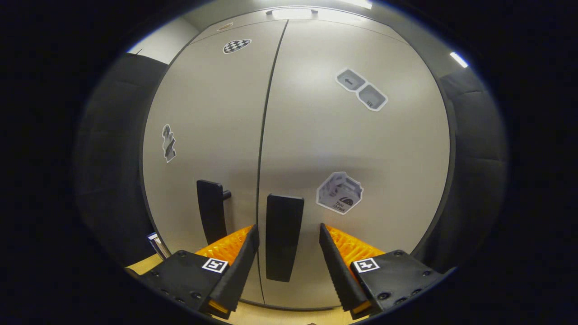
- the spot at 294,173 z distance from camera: 14cm
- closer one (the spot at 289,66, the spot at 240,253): The spot at 240,253
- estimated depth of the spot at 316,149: 13cm
